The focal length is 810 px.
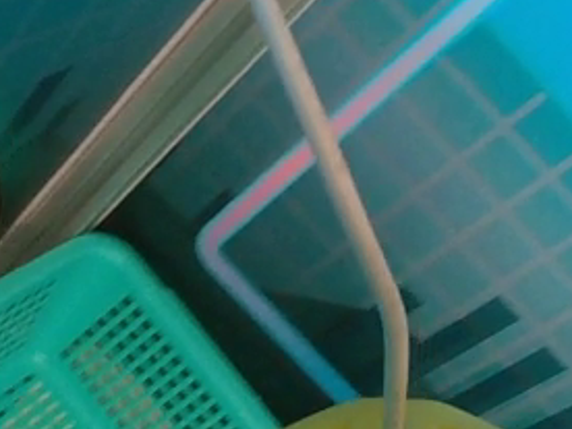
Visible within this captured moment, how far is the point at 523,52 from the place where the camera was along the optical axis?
0.40 m

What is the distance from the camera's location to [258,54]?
0.46 meters

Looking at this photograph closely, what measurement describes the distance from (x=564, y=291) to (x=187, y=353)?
25.8 cm

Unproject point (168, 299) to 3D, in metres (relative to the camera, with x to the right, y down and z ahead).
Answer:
(-0.078, 0.057, 0.574)

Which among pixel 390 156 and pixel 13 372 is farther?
pixel 13 372

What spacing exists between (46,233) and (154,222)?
0.243ft

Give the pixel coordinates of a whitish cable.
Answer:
(282, 50)

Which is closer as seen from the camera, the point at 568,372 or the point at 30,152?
the point at 30,152

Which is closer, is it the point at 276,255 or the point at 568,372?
the point at 568,372

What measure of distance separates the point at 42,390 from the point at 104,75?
0.28m

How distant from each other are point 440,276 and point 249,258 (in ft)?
0.43

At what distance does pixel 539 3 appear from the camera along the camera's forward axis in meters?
0.38

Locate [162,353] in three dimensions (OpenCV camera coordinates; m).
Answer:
(-0.083, 0.094, 0.579)

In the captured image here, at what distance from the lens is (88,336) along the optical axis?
599 mm

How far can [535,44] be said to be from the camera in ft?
1.29

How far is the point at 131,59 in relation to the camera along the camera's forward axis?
416 millimetres

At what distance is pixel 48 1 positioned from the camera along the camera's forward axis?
0.886 feet

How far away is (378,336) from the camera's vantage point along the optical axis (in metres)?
0.53
